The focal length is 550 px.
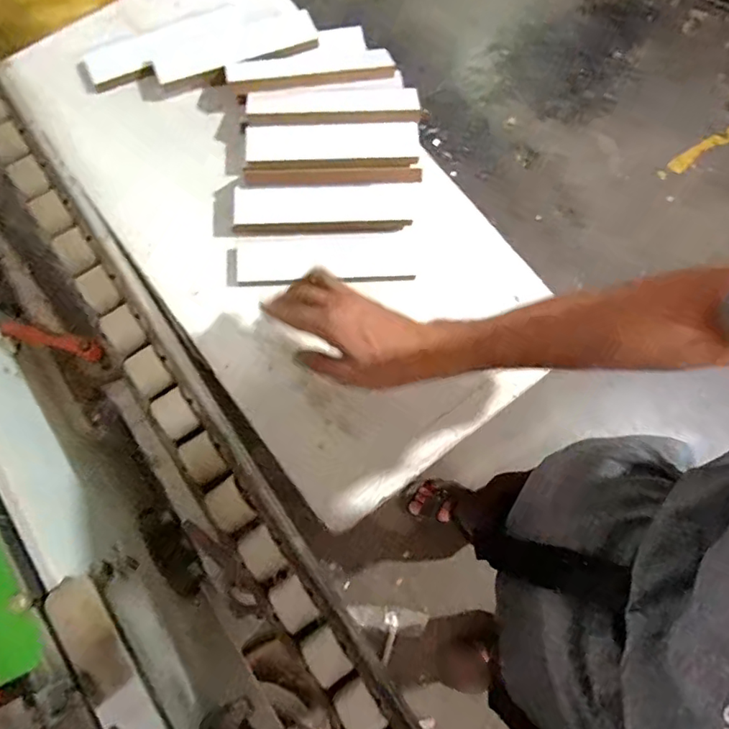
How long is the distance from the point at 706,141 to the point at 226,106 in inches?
60.40

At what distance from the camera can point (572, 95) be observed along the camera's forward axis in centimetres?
162.0

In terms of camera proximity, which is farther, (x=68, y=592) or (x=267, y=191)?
(x=267, y=191)

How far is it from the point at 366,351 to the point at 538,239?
4.181ft

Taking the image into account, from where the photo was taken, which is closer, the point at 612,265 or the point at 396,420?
the point at 396,420

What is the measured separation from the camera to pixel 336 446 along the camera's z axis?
55.5 centimetres

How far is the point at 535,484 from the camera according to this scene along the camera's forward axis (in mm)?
526

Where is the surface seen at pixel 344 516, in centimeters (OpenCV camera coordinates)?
(-1.9, 14.8, 53.8)

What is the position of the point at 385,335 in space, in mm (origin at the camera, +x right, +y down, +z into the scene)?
(17, -23, 440)

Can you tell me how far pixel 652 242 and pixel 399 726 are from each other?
159.3cm

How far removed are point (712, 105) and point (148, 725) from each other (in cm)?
202.8

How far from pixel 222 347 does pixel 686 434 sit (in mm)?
1188

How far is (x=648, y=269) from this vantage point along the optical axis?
5.197 feet

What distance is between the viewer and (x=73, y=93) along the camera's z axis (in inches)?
26.13

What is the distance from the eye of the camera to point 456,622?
121.9 cm

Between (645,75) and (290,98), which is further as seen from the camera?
(645,75)

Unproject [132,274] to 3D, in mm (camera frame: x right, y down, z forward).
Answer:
(-246, -95, 586)

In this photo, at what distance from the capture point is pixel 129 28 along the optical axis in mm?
686

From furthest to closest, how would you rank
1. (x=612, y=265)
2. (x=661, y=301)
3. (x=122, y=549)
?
1. (x=612, y=265)
2. (x=122, y=549)
3. (x=661, y=301)

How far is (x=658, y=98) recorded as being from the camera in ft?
5.414

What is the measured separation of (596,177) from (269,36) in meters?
1.244

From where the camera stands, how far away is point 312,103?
626mm

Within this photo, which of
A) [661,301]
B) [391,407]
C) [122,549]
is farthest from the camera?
[391,407]
